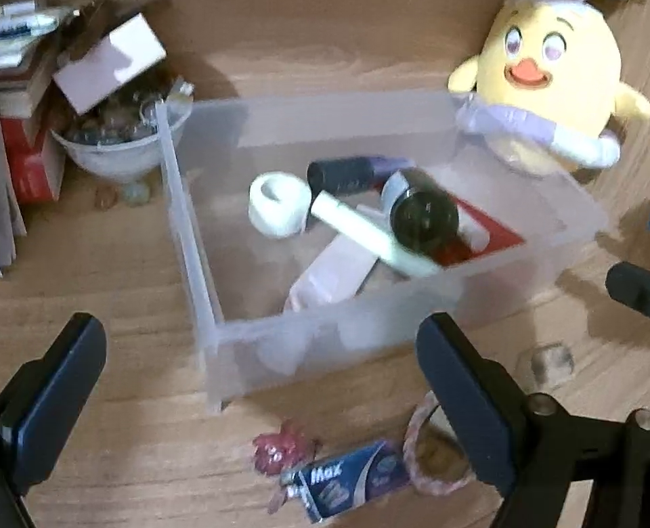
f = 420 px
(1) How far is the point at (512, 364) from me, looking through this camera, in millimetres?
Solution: 238
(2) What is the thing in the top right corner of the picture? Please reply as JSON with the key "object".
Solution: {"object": "yellow plush toy with an orange beak"}
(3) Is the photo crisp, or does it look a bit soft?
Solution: It looks a bit soft, with fine details smeared.
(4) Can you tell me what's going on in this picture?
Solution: Dark gripper fingers reach in over a wooden surface where a clear plastic bin holds a few small items, with a yellow plush toy, a filled white bowl and other odds and ends around it.
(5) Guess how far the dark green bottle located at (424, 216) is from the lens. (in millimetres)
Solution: 233
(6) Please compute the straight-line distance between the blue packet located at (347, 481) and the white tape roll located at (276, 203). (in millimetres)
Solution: 163
